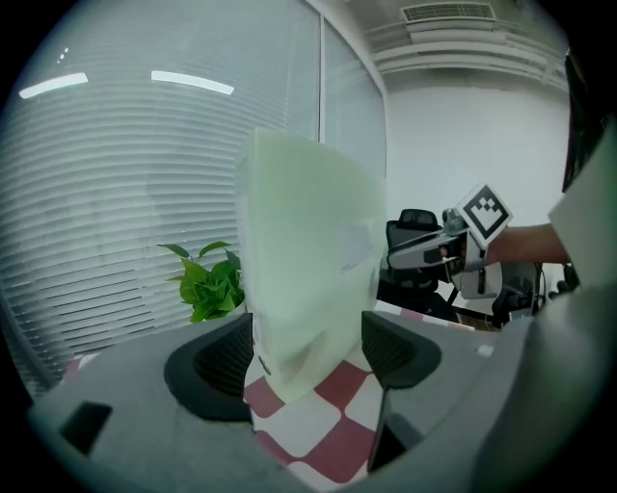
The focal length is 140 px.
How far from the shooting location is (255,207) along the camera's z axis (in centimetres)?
9.0

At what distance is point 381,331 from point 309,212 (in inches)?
3.34

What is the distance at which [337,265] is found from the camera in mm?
123

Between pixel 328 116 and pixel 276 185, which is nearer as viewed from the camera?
pixel 276 185

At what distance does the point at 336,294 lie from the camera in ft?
0.423

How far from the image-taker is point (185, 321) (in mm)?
290

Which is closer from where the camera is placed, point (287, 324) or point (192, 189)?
point (287, 324)

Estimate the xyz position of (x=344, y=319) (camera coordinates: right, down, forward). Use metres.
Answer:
(0.038, 0.080, 0.144)

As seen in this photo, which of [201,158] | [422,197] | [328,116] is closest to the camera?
[201,158]

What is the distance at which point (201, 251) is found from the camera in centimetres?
25.0

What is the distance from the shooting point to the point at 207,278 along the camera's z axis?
250 mm

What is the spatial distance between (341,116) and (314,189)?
88.2 centimetres

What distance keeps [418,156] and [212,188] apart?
5.879 ft

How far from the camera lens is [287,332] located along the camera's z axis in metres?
0.118

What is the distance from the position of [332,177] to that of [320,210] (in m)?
0.027

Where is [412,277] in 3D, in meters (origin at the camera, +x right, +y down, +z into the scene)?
(0.893, 0.288, 1.099)

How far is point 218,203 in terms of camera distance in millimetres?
334

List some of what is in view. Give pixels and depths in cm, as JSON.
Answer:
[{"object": "leafy green plant", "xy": [207, 285], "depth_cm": 23.6}]
